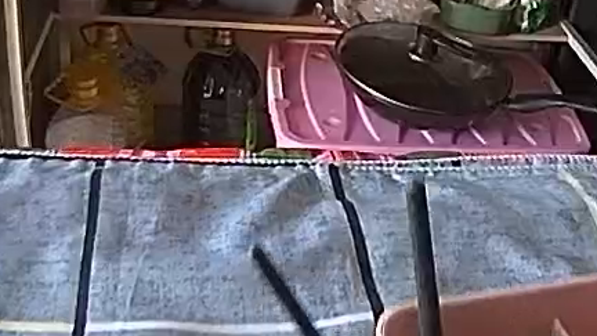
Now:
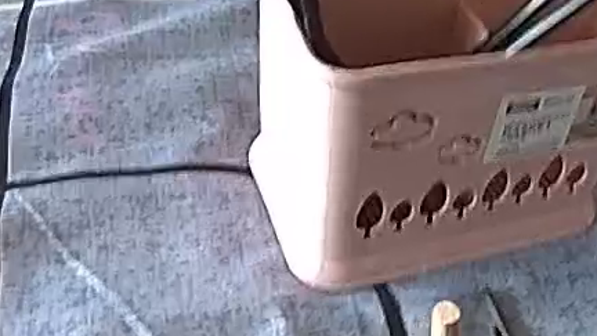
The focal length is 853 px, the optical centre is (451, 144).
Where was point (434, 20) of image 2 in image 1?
out of view
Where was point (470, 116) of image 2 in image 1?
out of view
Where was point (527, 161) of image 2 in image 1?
out of view
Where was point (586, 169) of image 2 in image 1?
out of view
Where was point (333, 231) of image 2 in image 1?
out of view
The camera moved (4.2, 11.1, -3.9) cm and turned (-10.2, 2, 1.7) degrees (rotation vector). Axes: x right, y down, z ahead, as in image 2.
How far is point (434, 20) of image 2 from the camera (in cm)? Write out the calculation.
Same point in image 1: out of view, so can't triangulate
Estimated depth ≈ 32.8 cm
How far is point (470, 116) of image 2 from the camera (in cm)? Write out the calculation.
Same point in image 1: out of view, so can't triangulate
Estimated depth ≈ 31.5 cm
